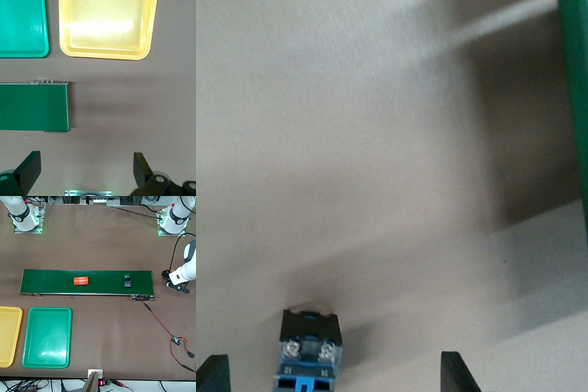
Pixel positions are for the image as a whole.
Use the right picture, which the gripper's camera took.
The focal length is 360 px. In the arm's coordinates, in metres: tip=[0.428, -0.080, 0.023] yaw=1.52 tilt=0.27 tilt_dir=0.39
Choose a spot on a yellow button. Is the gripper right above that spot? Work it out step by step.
Yellow button: pixel (304, 379)
Spot straight below the gripper: (336, 356)
Gap right in the picture ≈ -0.016 m
Gap up in the picture ≈ -0.009 m
Picture right, in the arm's axes = (cos(yaw), sin(yaw)) = (cos(1.52), sin(1.52)) = (0.051, 0.999)
Picture up, in the arm's axes = (-sin(yaw), cos(yaw)) = (-0.999, 0.051)
Move = gap right · picture right + gap up · picture up = -0.016 · (0.051, 0.999) + (-0.009) · (-0.999, 0.051) = (0.008, -0.016) m
New position = tip + move = (0.428, -0.080) + (0.008, -0.016) = (0.436, -0.096) m
Distance to move = √(0.008² + (-0.016)²) = 0.018 m
Lined up (within 0.02 m)? 0.018 < 0.02, so yes
